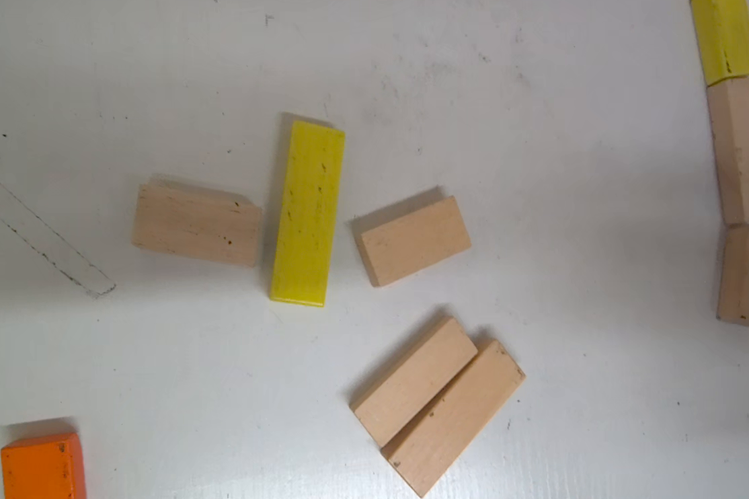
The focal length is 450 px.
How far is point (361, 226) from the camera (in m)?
0.25
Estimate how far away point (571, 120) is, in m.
0.28
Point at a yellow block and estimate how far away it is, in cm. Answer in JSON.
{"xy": [306, 222], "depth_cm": 23.2}
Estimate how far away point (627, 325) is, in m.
0.28
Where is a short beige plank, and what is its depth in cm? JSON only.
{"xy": [419, 239], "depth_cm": 24.4}
